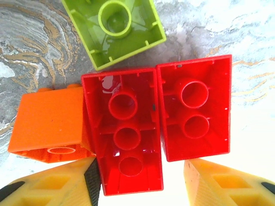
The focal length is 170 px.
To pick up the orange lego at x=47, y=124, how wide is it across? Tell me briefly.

roughly 0.032 m

